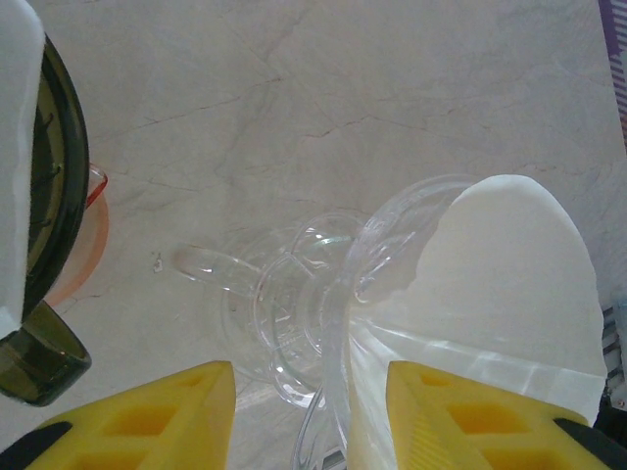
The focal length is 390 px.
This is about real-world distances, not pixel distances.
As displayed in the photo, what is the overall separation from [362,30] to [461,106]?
0.403 feet

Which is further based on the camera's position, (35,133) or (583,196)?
(583,196)

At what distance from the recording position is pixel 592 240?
0.455 meters

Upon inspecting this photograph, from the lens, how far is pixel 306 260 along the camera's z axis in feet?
0.944

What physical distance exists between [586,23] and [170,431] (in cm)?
63.8

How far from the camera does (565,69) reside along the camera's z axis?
45.5 cm

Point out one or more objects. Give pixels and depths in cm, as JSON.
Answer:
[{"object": "dripper", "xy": [295, 313], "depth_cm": 28.1}]

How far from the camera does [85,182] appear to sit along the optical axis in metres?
0.087

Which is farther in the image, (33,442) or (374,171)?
(374,171)

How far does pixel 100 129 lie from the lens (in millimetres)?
233

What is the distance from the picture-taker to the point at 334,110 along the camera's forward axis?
1.009 feet

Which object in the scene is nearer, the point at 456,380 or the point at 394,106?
the point at 456,380

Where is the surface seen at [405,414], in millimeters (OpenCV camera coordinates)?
(20, 36, 78)

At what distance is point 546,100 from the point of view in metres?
0.434

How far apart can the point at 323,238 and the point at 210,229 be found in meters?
0.086

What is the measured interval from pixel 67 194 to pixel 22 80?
0.079 ft

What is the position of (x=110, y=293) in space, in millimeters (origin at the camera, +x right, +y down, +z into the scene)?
(-119, 34, 229)

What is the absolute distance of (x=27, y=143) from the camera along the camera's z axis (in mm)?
71
